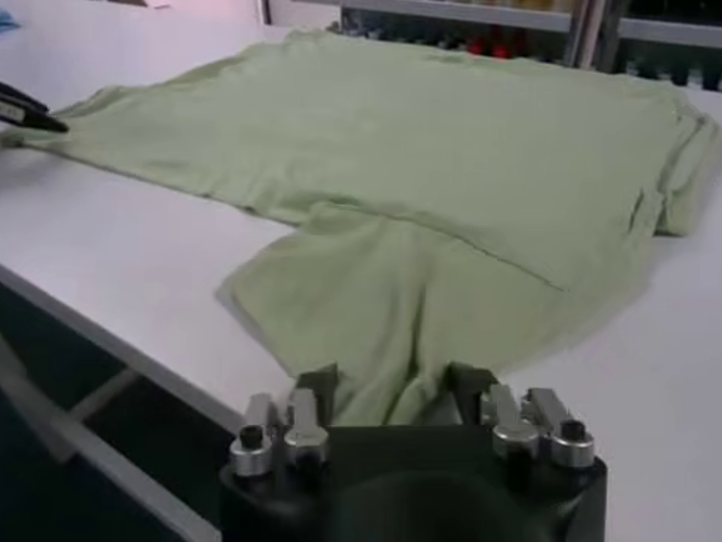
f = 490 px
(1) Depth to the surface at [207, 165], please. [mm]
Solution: 406
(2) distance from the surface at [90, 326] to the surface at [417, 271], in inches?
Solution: 7
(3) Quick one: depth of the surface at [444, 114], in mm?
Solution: 461
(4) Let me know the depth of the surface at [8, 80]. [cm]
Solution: 59
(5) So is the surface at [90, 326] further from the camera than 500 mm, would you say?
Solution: No
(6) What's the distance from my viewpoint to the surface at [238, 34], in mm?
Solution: 682
